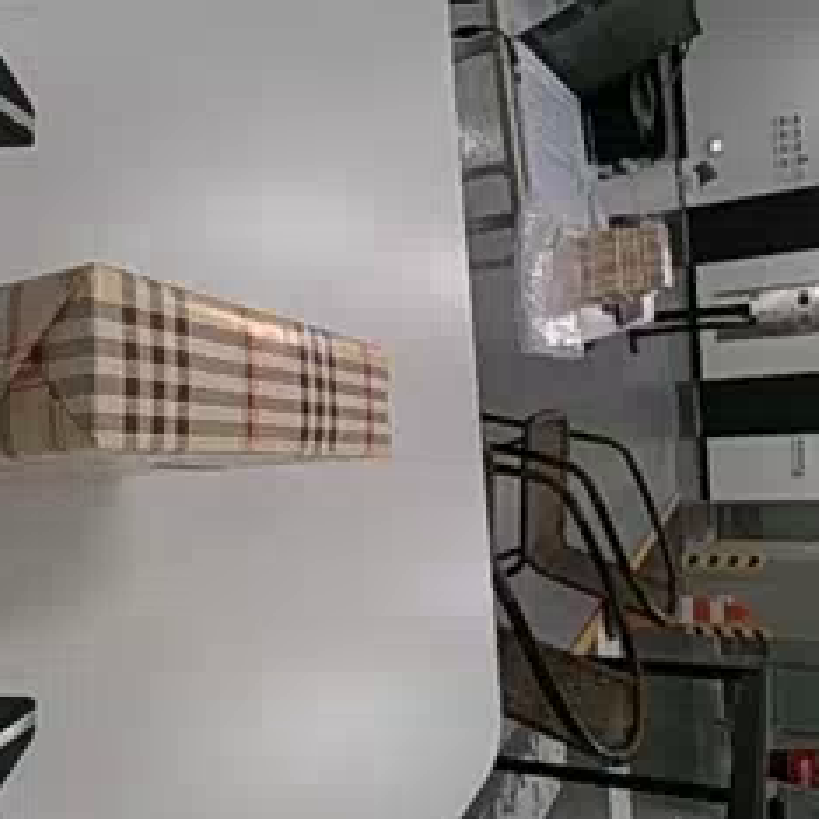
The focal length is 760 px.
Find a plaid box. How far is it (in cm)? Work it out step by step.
Position in the image: (85, 358)
Edge pixels: (74, 271), (81, 453)
Apparent size = sqrt((81 - 74)^2 + (453 - 271)^2) = 182 px
True size: about 2.9 cm
Depth = focal length * true size / apparent size = 760 * 2.9 / 182 = 12.1 cm
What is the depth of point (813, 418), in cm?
842.4
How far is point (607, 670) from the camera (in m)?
1.521
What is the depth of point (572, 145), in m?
1.314
